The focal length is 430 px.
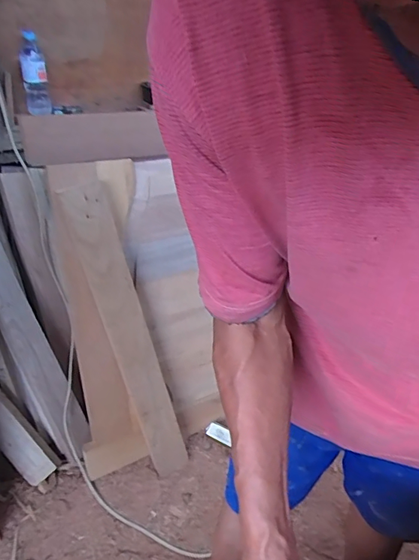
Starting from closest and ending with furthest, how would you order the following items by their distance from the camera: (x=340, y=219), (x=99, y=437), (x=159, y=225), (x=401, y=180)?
(x=401, y=180)
(x=340, y=219)
(x=159, y=225)
(x=99, y=437)

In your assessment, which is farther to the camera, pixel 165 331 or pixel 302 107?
pixel 165 331

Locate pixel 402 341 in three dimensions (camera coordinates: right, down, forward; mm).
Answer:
(149, 47, 329)

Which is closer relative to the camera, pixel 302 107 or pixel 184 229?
pixel 302 107

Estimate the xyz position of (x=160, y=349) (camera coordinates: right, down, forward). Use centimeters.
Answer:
(-12.8, 18.3, 111.6)

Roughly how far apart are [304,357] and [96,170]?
1.882 feet

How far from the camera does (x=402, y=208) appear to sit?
0.241 meters

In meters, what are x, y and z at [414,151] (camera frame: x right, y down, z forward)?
(0.105, -0.065, 0.218)

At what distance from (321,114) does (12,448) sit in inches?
49.33

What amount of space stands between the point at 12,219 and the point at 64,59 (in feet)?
1.454

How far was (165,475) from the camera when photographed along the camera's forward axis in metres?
1.158

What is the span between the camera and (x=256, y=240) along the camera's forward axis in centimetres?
33.8

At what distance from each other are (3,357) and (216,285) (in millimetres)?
1006

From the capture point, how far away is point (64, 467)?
3.933 feet

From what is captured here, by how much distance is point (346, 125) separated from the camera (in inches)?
8.90

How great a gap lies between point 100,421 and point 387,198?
1.051 metres

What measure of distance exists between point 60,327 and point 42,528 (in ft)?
1.707

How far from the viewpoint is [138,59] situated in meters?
1.281

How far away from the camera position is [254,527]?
0.360 metres

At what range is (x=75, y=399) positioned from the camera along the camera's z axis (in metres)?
1.230

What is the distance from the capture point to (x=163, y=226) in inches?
40.67

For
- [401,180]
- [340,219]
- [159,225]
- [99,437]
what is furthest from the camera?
[99,437]

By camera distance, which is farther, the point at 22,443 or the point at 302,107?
the point at 22,443
